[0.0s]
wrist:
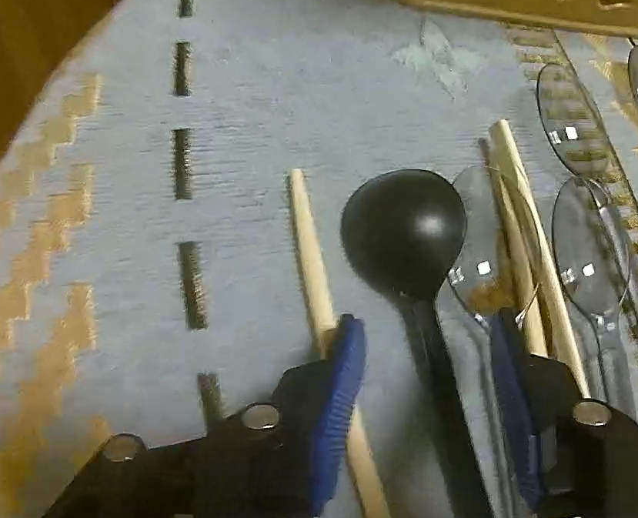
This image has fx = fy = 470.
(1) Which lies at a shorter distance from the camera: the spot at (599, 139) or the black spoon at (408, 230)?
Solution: black spoon at (408, 230)
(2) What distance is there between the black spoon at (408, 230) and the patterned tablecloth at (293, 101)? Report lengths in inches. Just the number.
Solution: 2.6
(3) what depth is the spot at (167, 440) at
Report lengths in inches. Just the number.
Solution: 4.9
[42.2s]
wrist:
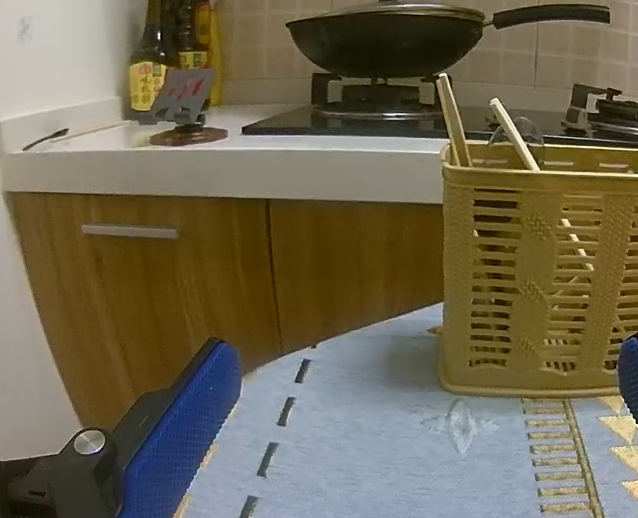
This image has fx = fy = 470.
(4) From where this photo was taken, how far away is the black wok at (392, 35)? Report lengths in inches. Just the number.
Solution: 22.5
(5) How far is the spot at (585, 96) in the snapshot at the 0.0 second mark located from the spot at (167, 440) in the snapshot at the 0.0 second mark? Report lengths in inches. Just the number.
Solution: 8.4
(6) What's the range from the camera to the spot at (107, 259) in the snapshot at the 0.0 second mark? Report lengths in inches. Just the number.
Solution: 5.5
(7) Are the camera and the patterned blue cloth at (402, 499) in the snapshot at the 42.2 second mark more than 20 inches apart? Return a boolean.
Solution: false
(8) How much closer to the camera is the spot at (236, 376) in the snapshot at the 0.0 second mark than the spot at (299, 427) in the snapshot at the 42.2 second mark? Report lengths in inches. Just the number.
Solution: 5.5
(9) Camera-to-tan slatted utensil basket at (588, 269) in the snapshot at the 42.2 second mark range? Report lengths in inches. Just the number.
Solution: 8.8
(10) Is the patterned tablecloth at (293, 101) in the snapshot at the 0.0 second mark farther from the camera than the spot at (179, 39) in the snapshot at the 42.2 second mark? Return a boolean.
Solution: false
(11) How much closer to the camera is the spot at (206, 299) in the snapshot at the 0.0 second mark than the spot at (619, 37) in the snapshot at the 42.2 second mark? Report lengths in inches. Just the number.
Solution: 26.0
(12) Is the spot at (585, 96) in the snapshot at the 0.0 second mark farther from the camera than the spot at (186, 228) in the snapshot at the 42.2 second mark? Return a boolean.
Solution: false
